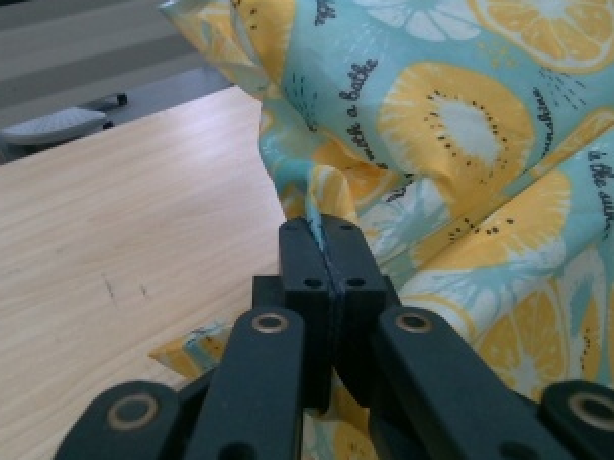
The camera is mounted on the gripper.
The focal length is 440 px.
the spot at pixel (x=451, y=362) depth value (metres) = 0.064
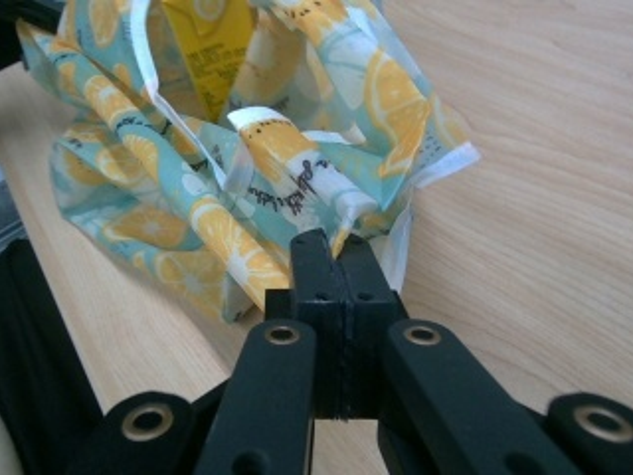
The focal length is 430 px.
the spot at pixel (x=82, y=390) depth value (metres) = 0.277
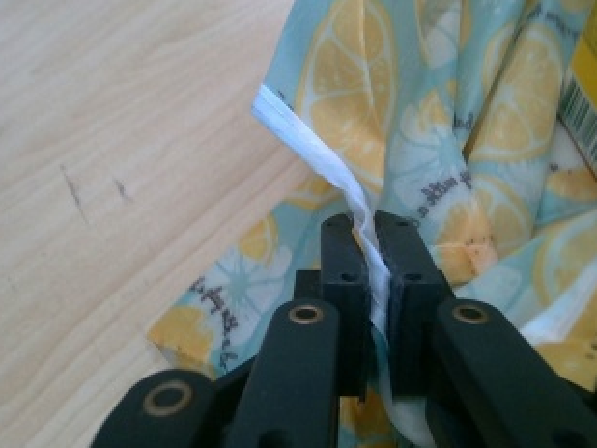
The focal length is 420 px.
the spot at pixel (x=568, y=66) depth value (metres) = 0.136
